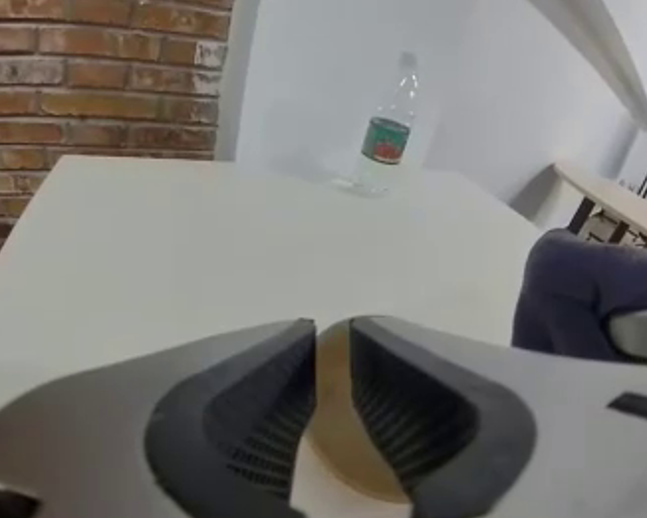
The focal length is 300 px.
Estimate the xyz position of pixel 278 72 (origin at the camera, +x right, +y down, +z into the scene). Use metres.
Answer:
(-0.064, -0.264, 0.366)

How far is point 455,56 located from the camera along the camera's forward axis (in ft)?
1.535

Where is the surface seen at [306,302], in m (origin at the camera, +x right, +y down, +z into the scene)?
(-0.015, 0.039, 0.272)

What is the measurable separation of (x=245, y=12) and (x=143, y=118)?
288mm

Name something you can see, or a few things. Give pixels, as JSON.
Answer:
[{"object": "bowl", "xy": [346, 409]}]

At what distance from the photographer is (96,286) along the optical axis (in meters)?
0.209

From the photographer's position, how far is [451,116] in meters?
0.855

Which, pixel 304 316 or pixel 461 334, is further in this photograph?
pixel 461 334

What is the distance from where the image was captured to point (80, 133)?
435mm

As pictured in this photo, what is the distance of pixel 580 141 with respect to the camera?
59.30 inches

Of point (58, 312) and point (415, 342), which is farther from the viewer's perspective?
point (58, 312)

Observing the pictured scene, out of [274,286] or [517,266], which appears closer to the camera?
[274,286]

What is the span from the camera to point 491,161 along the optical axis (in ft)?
3.688

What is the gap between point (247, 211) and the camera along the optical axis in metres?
0.348

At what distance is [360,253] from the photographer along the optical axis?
13.67 inches

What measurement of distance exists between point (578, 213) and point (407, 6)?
1.765 m

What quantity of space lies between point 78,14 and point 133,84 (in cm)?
16.1

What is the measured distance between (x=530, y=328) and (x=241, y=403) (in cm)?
16.7
